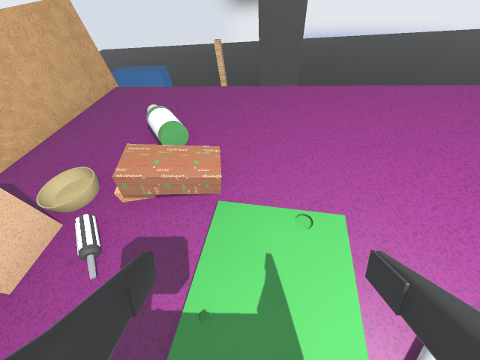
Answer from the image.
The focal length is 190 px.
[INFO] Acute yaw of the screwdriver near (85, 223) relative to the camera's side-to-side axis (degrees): 56
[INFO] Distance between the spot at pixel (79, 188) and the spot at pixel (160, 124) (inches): 7.0
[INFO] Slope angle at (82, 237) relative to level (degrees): 6
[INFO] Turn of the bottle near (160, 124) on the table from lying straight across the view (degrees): 55
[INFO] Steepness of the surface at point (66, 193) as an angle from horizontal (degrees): 0
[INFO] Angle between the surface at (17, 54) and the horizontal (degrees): 90
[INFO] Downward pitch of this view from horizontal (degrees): 49
